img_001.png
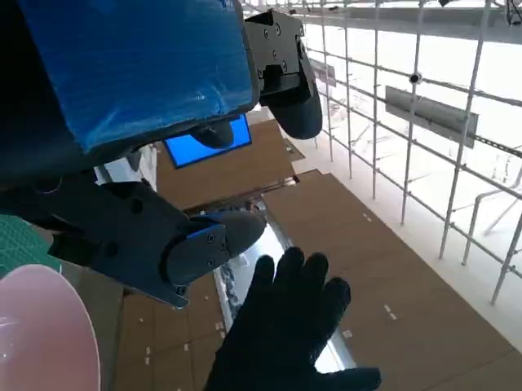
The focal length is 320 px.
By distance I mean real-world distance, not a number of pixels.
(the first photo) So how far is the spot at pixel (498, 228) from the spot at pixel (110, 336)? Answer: Roughly 3.47 m.
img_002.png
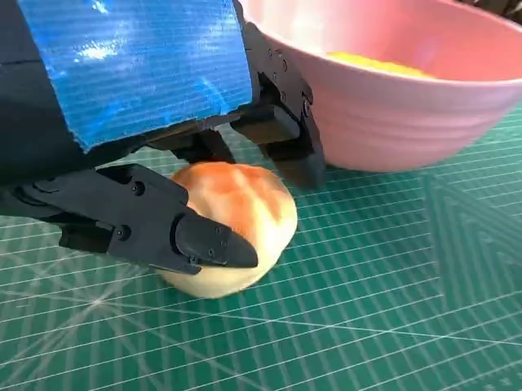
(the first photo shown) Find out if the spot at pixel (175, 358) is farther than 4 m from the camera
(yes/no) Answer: No.
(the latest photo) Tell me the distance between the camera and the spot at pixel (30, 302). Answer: Its depth is about 0.14 m.
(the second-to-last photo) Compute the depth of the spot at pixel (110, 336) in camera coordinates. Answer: Estimated at 2.37 m.
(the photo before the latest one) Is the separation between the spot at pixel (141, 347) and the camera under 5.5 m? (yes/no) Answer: Yes.
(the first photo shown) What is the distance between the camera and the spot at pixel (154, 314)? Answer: Around 2.57 m.
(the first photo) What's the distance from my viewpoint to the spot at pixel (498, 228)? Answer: About 2.95 m.
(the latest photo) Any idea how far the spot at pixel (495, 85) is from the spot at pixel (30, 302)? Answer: Roughly 0.23 m.
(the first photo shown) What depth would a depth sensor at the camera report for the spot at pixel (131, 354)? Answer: Roughly 2.30 m.
